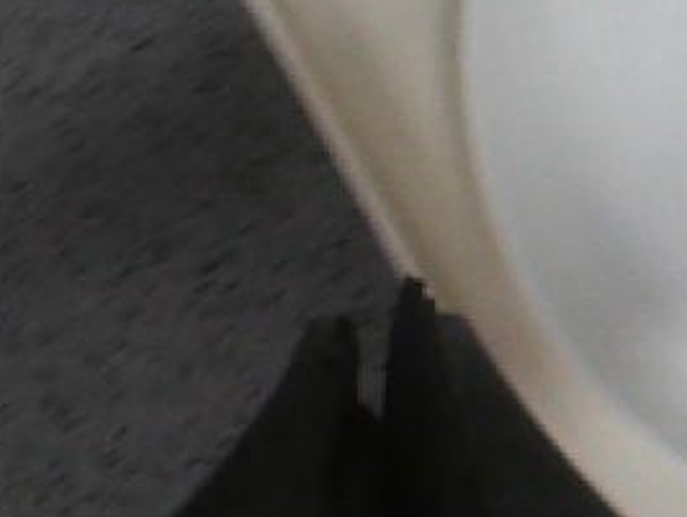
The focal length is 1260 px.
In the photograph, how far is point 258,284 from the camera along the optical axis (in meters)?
0.253

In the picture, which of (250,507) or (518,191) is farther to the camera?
(518,191)

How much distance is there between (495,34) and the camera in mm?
240

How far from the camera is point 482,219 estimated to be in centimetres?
24.8

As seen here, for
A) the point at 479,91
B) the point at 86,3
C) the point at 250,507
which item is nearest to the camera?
the point at 250,507

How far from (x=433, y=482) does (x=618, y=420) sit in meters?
0.161

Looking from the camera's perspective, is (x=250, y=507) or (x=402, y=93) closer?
(x=250, y=507)

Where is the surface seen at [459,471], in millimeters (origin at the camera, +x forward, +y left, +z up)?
(91, -8, -15)

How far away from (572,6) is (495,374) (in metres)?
0.151

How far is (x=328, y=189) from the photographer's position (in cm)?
25.2

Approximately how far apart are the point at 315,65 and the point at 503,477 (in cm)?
16.2

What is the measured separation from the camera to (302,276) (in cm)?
25.3

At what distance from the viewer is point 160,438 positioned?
10.04 inches

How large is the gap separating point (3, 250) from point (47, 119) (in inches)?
1.08

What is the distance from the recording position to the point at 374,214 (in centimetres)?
23.9

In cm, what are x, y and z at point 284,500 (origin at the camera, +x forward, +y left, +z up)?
(8.8, 0.4, -1.6)

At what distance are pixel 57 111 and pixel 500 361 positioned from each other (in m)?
0.101

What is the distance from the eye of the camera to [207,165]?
0.253 metres

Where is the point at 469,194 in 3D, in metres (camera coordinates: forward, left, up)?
(0.248, -0.025, 0.013)

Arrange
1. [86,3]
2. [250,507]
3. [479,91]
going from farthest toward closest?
[86,3], [479,91], [250,507]

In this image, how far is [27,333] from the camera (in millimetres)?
257

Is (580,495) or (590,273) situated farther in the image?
(590,273)
